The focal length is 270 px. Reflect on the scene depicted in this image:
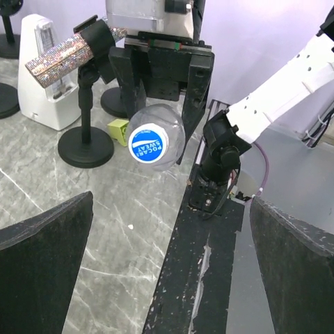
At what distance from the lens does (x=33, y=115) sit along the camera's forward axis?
58.3 centimetres

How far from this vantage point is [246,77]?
72.0 centimetres

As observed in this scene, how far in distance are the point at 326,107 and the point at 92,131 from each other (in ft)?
1.93

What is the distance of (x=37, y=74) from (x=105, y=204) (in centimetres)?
23.7

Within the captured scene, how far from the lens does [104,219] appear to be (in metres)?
0.48

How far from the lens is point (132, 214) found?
0.50m

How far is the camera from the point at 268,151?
0.69 m

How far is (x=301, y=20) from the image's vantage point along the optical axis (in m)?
0.59

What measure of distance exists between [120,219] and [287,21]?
0.57 metres

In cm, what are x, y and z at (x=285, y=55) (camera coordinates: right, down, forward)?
(29.3, -27.4, 65.5)

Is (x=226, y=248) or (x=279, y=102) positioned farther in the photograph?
(x=226, y=248)

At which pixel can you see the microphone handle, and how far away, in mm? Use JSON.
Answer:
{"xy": [64, 55], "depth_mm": 387}

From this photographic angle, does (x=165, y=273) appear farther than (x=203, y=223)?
No

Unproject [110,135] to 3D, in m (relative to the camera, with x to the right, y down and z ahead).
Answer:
(-0.124, -0.070, 0.615)

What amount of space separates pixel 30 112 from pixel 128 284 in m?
0.41

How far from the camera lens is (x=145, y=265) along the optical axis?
44.0cm

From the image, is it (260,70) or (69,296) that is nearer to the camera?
(69,296)

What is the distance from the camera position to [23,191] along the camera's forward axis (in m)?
0.48
